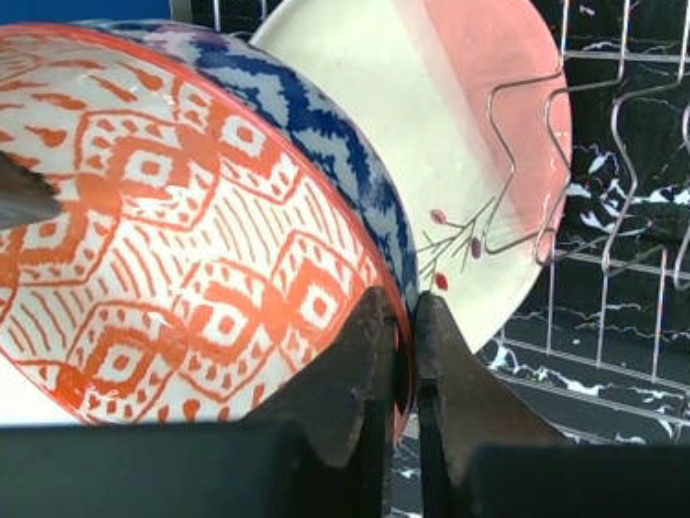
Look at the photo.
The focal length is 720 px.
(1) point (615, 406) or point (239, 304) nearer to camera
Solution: point (239, 304)
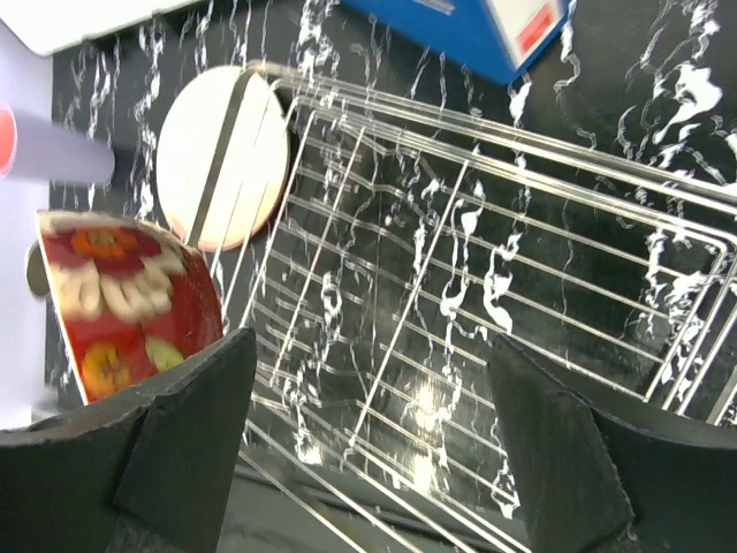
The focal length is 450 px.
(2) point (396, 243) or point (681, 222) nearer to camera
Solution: point (681, 222)
